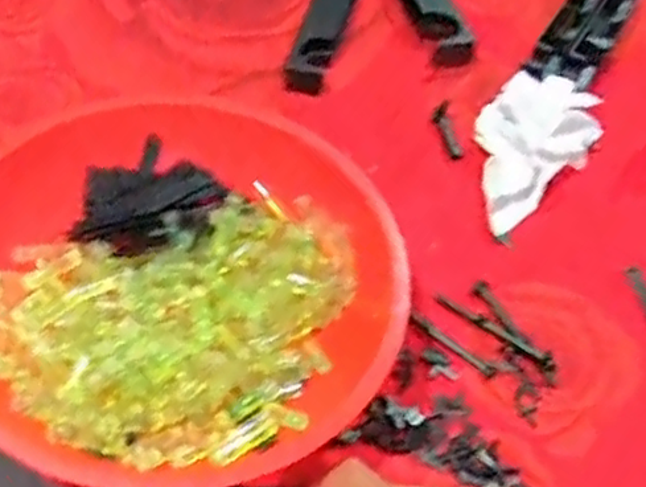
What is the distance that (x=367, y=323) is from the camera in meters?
0.455

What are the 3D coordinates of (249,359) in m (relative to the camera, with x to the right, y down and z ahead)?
(-0.041, 0.064, 0.453)

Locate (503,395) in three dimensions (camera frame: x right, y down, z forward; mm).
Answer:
(105, 88, 490)

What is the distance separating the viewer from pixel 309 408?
42.0cm

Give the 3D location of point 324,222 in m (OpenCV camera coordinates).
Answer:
(0.000, -0.012, 0.499)

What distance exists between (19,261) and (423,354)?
24.7cm

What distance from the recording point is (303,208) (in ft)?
1.660

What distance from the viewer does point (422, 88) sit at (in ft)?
2.140

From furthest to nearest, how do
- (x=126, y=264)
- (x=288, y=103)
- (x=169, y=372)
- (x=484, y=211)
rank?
(x=288, y=103) → (x=484, y=211) → (x=126, y=264) → (x=169, y=372)

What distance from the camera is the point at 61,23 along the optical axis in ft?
2.136

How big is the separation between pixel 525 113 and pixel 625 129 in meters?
0.087

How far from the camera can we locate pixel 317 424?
0.401m

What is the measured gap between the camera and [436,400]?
483 mm

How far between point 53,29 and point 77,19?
0.023 meters

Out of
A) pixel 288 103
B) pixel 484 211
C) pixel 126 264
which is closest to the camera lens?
pixel 126 264

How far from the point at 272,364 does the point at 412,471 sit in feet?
0.316

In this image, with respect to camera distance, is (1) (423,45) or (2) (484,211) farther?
(1) (423,45)

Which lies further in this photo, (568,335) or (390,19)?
(390,19)

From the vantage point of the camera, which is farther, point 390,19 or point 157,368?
point 390,19

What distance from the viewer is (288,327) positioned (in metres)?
0.464

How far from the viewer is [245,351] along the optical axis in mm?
454

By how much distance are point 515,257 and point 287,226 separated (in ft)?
0.543

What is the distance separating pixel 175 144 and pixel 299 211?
0.091 m
